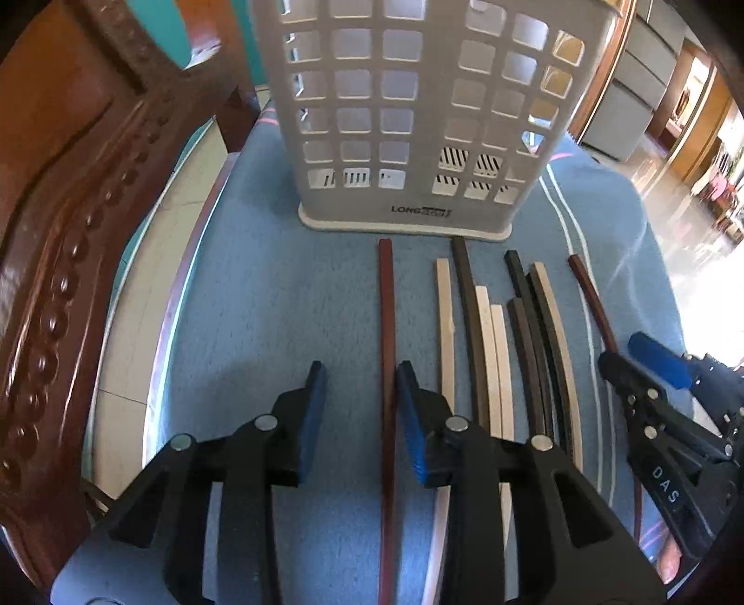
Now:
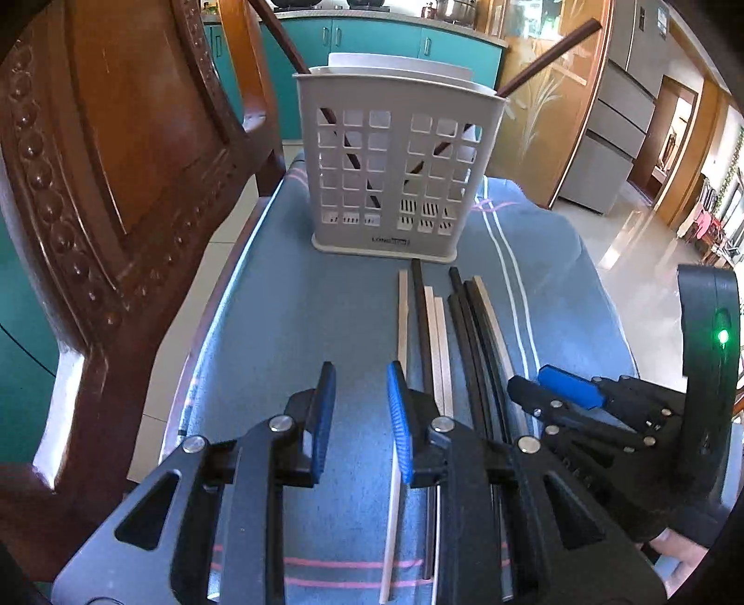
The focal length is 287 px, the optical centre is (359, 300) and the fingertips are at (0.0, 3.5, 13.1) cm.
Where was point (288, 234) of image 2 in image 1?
[261, 208]
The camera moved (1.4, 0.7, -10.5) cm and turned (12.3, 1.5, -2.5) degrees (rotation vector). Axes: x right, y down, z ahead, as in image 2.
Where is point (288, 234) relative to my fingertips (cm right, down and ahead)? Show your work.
In image 1: (261, 208)
Lens distortion: too large to triangulate
Depth ≈ 24.6 cm
Right of the camera ≈ -6.4 cm
Down from the camera ≈ -5.9 cm
Offset = (right, down, depth) − fingertips = (-6.4, -5.9, 24.6) − (0.0, 3.5, 13.1) = (-6.4, -9.4, 11.5) cm
Is that point where the fingertips would close? no
